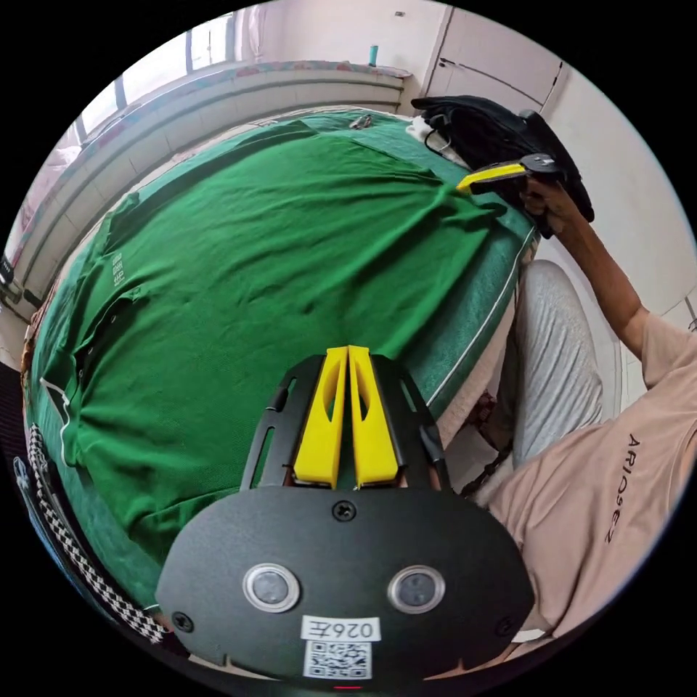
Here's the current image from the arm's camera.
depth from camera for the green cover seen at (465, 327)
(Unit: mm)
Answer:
Estimated at 216 mm.
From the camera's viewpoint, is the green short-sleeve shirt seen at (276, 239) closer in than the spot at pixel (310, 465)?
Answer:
Nope
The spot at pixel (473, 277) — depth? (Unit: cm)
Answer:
It's 24.0 cm away.
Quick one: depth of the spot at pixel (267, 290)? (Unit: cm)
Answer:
Approximately 20.5 cm.
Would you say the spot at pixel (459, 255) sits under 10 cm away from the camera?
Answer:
Nope
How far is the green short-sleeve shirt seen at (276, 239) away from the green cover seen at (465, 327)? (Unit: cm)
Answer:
~25.6 cm
